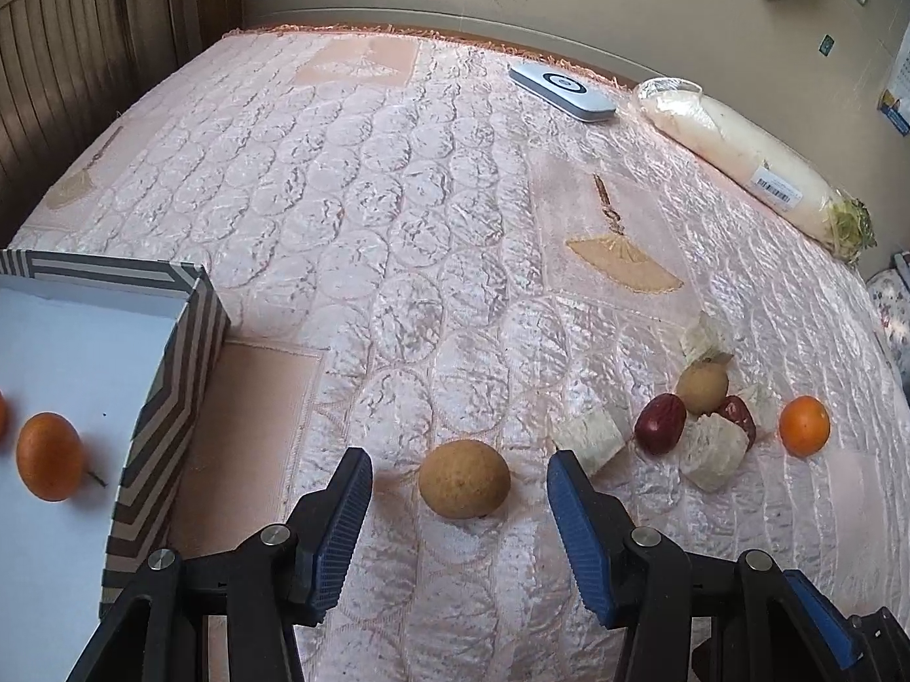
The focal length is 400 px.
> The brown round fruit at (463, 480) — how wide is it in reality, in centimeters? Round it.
3 cm or so.
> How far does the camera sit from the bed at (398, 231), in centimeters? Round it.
Around 19 cm.
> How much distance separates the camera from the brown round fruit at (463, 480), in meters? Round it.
I'd estimate 0.11 m.
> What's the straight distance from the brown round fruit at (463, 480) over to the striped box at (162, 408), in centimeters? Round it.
Somewhere around 10 cm.
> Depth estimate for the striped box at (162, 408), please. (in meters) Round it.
The camera is 0.10 m from the striped box at (162, 408).
